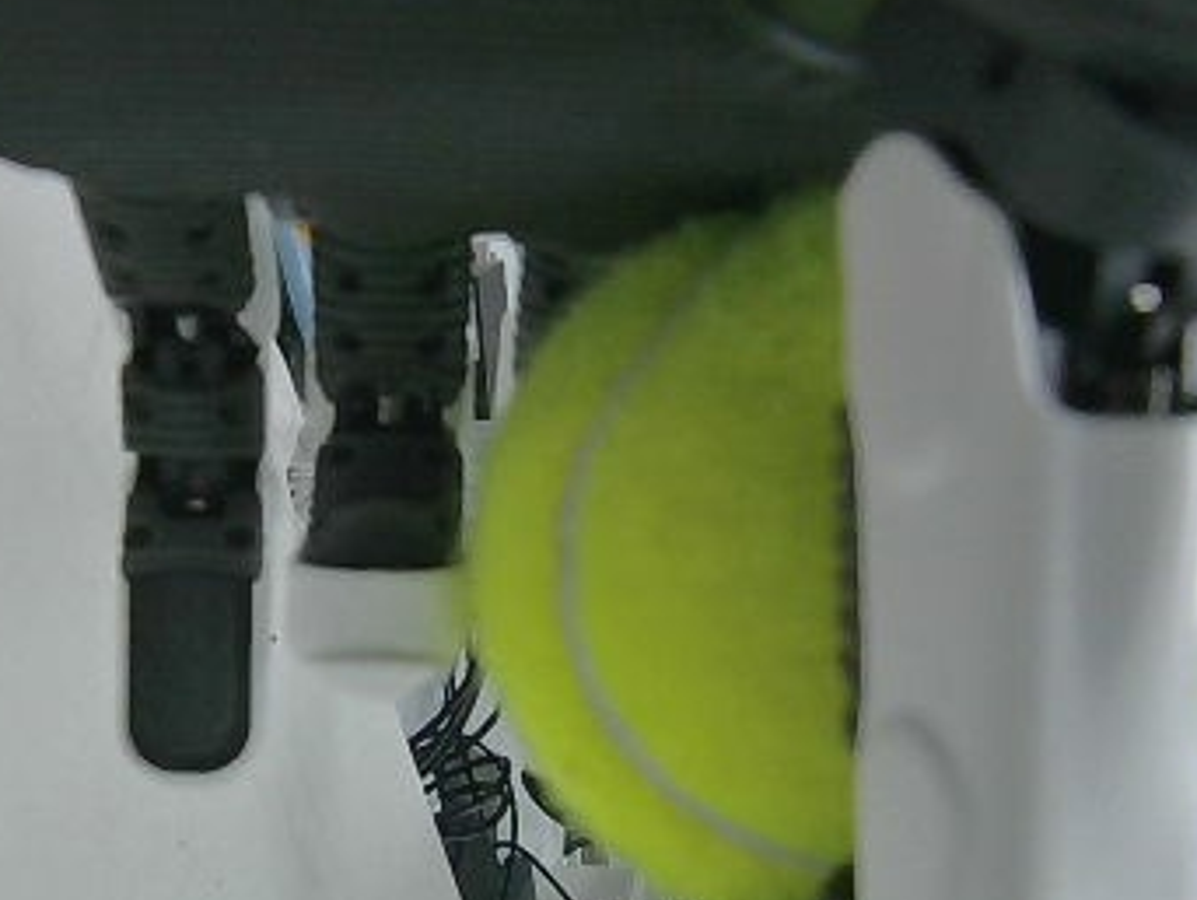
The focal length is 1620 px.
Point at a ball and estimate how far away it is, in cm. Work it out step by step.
Pixel: (663, 530)
Edge pixels: (661, 239), (661, 891)
Apparent size = 891 - 239 = 652 px
Real size ≈ 4.3 cm
Distance = focal length × real size / apparent size = 1620 × 4.3 / 652 = 10.7 cm
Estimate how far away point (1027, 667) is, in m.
0.080
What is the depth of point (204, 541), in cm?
17.0
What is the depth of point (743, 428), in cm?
9.8
